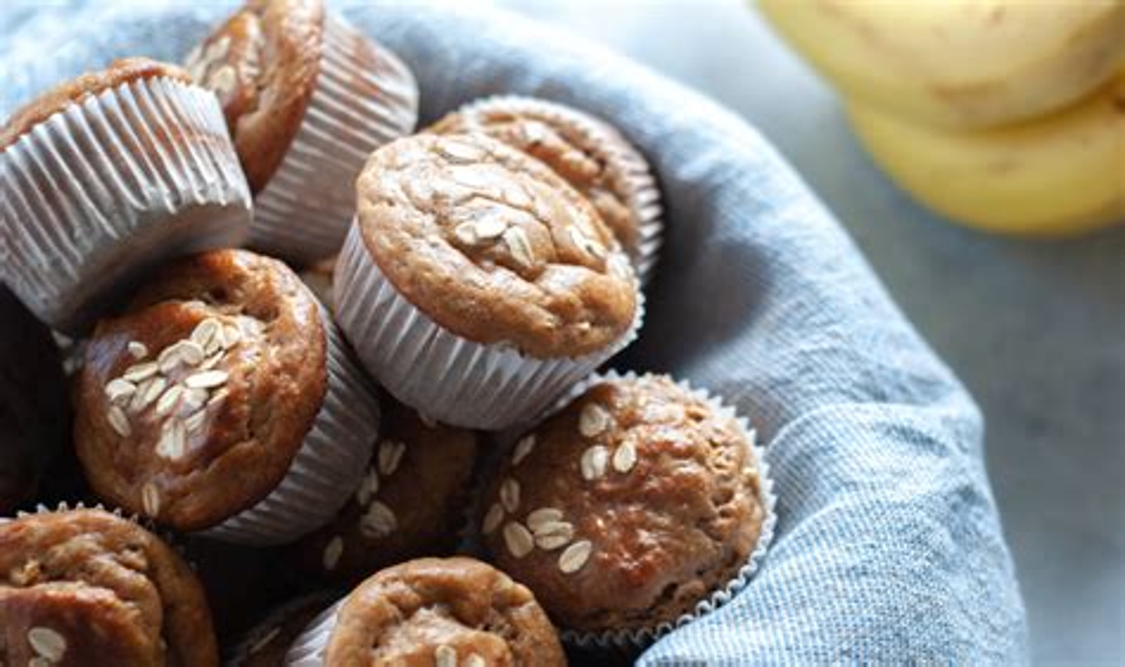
Estimate the distance between the camera and the muffin located at (224, 404). Answer in centimeters. -> 46.7 centimetres.
How far back from the lens is the white paper liner located at (710, 599) (centimeters)? -> 48.4 centimetres.
please estimate depth for the muffin paper liner located at (447, 354)
Answer in centimeters. -> 48.0 centimetres.
Camera distance of the banana muffin located at (478, 281) (centimeters)? -> 47.3 centimetres.
What distance is the spot at pixel (886, 475) from the camera at (centimeters)? -> 49.3 centimetres.
Say whether the spot at pixel (729, 248) is located less than 40 centimetres from the camera that shot this. Write 1 for yes and 0 for no. -> 0
What's the range from the camera to the spot at pixel (174, 48) (centimeters)? -> 57.4 centimetres.
